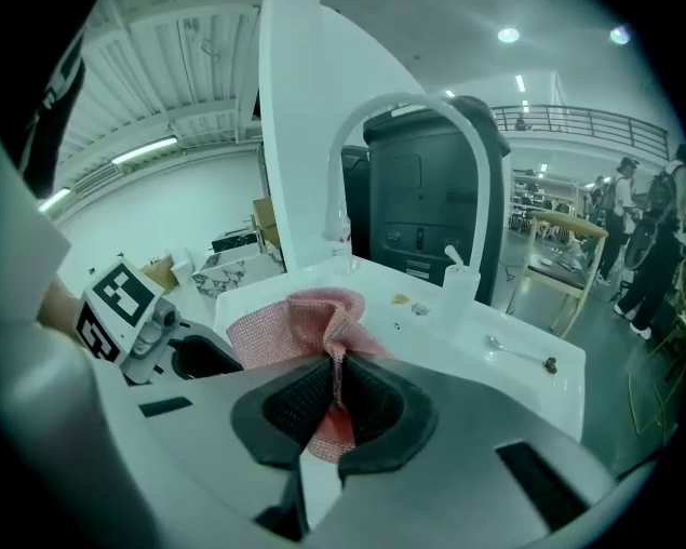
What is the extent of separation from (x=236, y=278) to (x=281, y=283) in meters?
0.448

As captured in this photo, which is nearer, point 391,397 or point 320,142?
point 391,397

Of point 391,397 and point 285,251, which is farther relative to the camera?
point 285,251

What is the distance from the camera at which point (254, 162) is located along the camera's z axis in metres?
2.611

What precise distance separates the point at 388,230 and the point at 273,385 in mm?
707

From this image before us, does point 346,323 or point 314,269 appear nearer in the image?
point 346,323

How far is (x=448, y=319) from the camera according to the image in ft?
0.810

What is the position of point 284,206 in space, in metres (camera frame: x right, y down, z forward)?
(-0.196, -0.226, 0.504)

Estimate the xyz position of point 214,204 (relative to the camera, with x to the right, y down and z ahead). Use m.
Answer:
(-2.511, -1.351, 2.534)

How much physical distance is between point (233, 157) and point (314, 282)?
11.833 feet

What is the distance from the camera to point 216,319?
1.093 ft

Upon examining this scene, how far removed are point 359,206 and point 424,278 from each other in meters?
0.597

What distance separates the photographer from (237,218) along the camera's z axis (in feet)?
9.292

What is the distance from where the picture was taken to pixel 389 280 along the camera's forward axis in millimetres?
437

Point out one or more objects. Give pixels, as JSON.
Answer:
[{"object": "scrubber", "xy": [304, 320]}]

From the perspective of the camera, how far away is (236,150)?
2319 mm

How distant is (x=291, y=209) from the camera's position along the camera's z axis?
1.678 feet

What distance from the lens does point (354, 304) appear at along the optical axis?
112 millimetres
